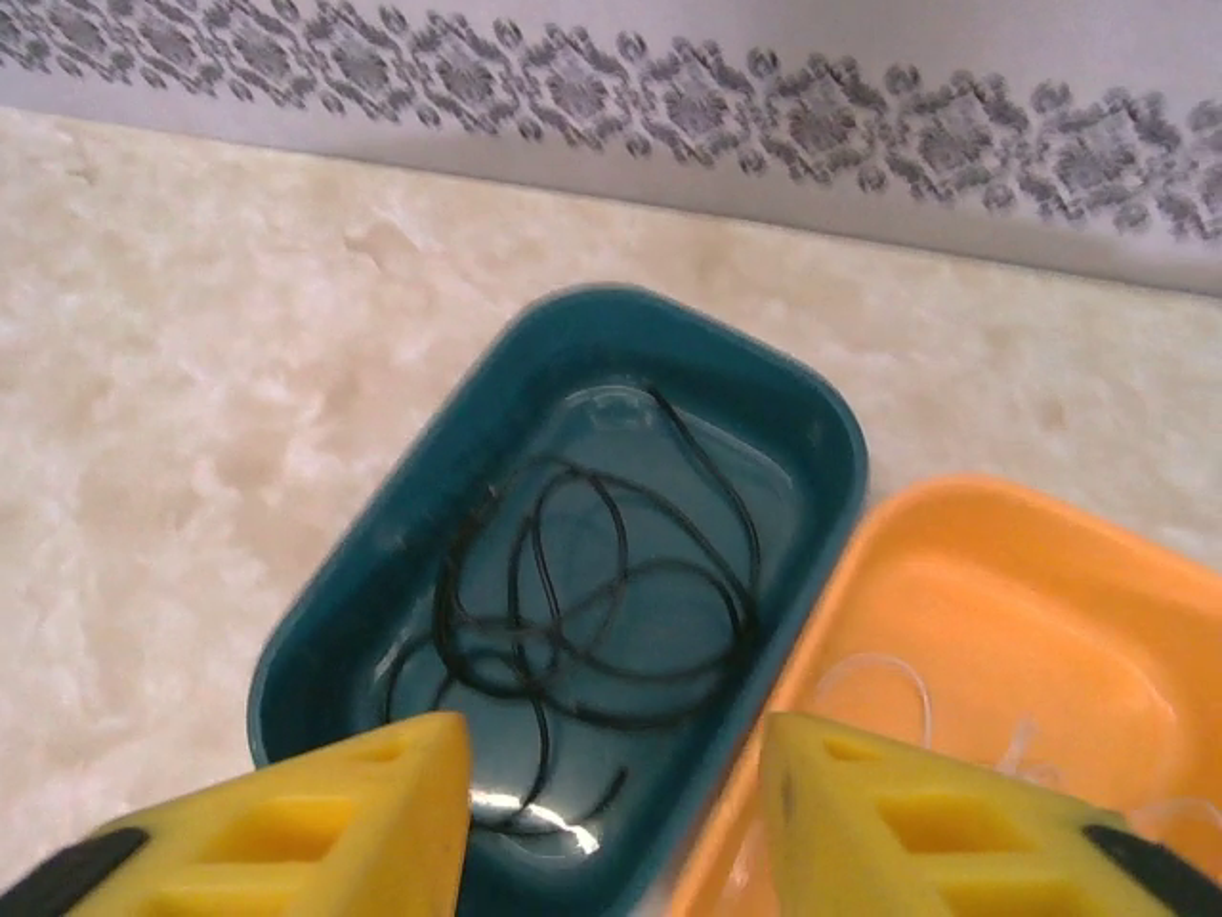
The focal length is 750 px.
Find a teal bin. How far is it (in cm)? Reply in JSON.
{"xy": [669, 306], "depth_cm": 32.0}
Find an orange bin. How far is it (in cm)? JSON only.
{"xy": [1032, 574], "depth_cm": 30.7}
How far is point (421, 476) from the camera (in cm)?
31.1
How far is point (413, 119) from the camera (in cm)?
41.5
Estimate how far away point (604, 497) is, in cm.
35.6
